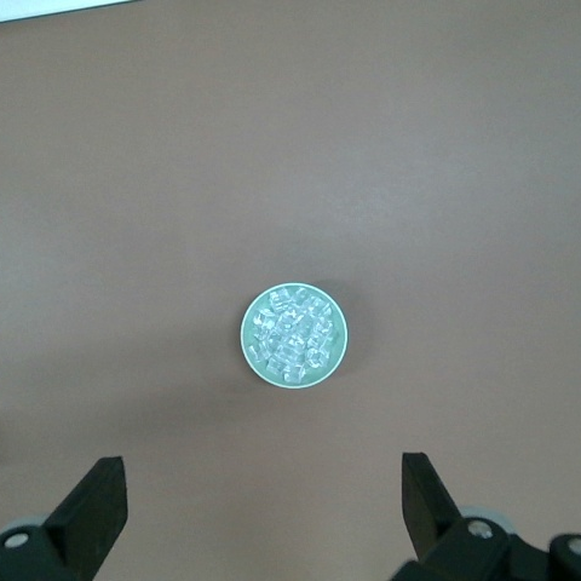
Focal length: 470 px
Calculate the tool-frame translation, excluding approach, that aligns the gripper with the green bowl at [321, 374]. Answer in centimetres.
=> right by 5, down by 9
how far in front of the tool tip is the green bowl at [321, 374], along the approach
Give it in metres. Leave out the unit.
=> 0.42
